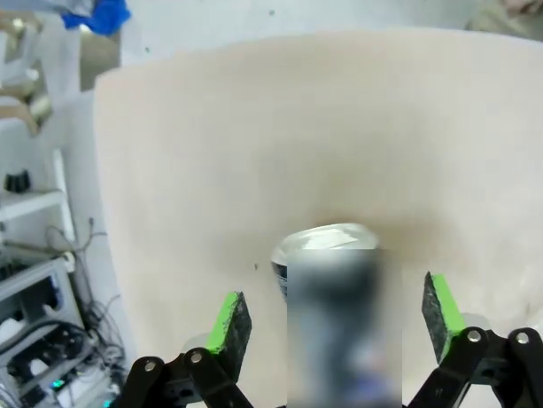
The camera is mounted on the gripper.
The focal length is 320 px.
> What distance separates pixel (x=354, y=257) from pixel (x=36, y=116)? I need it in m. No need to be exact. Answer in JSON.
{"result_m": 1.87}
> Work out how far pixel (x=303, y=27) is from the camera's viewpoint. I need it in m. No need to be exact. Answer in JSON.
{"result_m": 0.92}
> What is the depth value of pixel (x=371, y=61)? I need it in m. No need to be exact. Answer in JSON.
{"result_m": 0.16}
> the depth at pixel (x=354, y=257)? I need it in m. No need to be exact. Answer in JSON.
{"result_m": 0.12}
